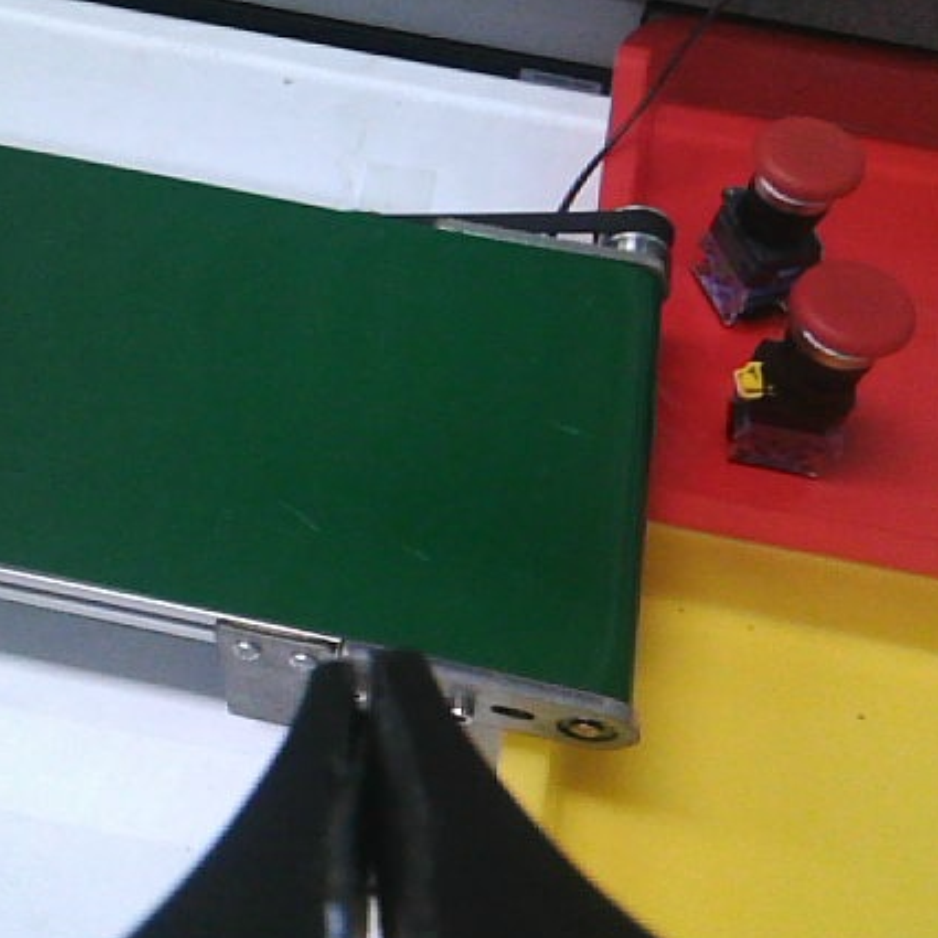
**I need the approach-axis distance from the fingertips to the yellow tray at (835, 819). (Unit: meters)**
0.175 m

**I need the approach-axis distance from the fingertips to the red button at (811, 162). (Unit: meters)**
0.288 m

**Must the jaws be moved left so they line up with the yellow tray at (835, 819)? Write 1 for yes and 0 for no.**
0

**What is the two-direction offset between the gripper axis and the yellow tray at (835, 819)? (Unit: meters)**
0.140 m to the right, 0.152 m down

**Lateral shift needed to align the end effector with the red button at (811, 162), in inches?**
5.9 in to the right

